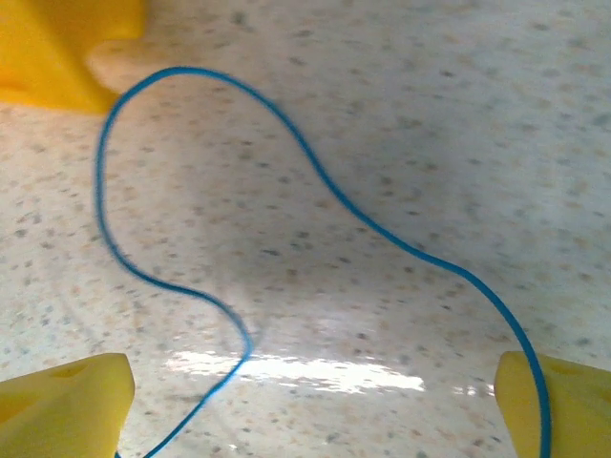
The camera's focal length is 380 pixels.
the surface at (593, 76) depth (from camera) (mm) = 90
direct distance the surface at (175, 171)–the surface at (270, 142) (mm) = 33
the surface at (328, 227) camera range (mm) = 111
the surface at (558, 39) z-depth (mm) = 90
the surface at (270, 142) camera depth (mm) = 110
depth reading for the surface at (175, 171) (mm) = 119
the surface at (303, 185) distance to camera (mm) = 110
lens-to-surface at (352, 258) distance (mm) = 111
